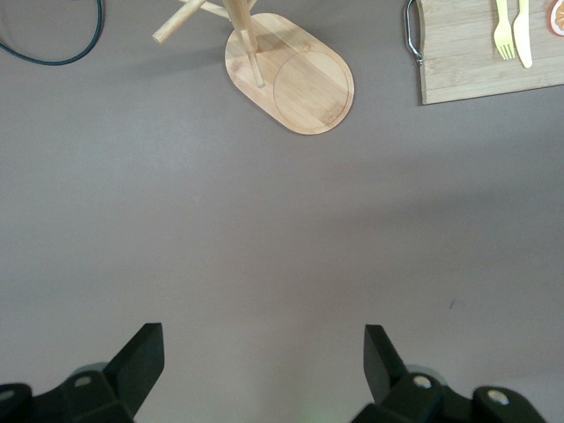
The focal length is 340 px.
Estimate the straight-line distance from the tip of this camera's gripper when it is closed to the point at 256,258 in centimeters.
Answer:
44.5

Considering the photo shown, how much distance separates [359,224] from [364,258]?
6.4cm

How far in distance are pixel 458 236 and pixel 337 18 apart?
41.9 cm

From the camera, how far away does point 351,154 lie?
573 mm

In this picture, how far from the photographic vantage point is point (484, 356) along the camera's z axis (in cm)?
64.5

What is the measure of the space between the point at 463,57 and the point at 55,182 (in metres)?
0.70

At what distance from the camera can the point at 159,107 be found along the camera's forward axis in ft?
1.83

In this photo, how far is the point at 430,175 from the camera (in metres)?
0.58

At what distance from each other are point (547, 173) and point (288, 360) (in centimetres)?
56.7

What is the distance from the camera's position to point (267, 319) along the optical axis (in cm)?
63.0

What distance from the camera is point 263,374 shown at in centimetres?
65.3

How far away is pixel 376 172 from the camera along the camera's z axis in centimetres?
57.9

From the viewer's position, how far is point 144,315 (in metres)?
0.63

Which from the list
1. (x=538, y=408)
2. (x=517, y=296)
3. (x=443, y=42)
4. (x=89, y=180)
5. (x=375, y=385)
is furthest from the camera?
(x=538, y=408)

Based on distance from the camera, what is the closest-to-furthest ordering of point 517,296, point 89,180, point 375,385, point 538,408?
point 375,385, point 89,180, point 517,296, point 538,408

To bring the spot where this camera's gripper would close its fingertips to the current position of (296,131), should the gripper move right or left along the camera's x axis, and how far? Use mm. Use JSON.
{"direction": "right", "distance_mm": 29}

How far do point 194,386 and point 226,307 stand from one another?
0.18 m

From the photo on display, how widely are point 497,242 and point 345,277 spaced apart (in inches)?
10.91

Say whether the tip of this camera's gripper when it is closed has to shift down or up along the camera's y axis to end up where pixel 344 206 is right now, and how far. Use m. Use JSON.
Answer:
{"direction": "up", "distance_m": 0.077}

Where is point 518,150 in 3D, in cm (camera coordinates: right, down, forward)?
(39.5, -11.0, 57.2)

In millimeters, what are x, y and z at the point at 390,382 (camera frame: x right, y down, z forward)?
(35, 56, 114)

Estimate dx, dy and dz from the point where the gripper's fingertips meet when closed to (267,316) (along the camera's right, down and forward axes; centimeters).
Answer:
(-2.2, 12.5, 46.5)

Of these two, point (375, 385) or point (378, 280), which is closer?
point (375, 385)

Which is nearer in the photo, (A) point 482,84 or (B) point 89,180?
(A) point 482,84

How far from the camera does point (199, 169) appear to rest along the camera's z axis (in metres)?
0.58

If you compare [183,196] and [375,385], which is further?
[183,196]

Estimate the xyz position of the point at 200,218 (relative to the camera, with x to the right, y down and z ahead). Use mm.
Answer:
(-146, 5, 593)
